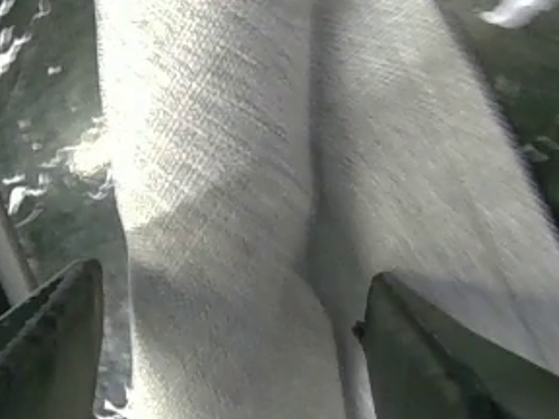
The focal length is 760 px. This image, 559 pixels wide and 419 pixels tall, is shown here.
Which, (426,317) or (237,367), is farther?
(237,367)

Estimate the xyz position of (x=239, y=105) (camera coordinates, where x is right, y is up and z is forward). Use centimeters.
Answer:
(-0.7, 1.9, 13.8)

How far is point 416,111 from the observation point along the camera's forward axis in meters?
0.147

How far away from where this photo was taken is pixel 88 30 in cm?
20.0

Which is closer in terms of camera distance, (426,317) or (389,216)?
(426,317)

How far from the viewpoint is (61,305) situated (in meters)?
0.119

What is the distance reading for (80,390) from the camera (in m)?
0.128

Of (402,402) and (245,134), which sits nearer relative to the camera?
(402,402)

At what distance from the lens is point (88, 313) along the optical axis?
13.4cm

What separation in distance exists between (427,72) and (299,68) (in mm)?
24

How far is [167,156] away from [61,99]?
8.7 cm

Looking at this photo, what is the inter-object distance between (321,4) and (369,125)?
1.03 inches

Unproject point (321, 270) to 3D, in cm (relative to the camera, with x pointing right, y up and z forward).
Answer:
(0.9, -1.4, 17.1)

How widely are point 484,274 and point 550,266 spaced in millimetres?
13

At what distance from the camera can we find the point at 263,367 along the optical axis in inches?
6.07

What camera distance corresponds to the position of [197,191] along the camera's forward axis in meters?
0.143

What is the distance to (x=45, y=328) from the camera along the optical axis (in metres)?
0.108

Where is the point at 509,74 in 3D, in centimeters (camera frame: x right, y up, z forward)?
(4.0, 2.4, 13.4)

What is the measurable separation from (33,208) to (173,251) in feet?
0.359

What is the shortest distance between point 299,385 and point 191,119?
60 millimetres

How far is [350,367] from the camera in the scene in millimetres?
174
